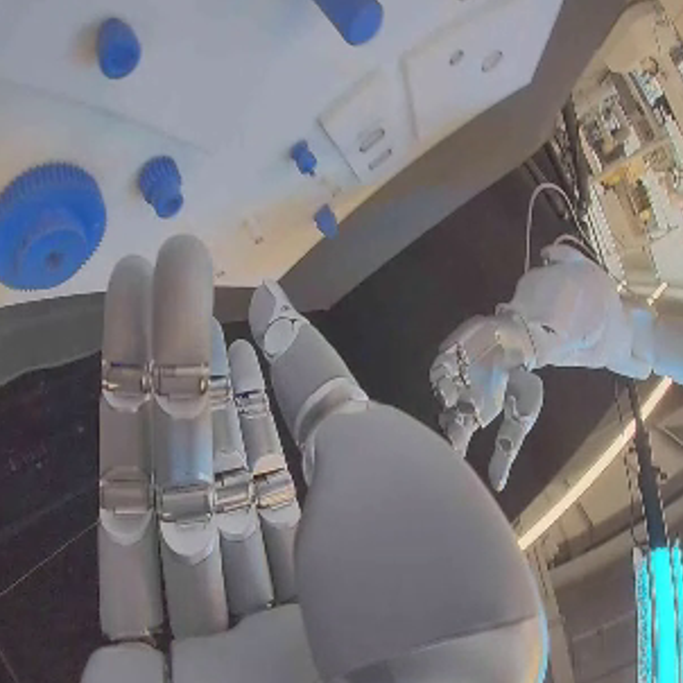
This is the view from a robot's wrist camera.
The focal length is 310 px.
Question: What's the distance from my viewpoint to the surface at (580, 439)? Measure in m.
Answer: 1.211

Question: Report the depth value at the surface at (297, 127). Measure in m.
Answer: 0.192

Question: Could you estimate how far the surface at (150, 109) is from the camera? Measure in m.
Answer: 0.103

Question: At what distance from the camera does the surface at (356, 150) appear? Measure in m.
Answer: 0.243

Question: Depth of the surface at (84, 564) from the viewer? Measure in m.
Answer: 0.442

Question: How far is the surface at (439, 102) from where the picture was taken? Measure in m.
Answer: 0.242

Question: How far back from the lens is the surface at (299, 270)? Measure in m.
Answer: 0.443

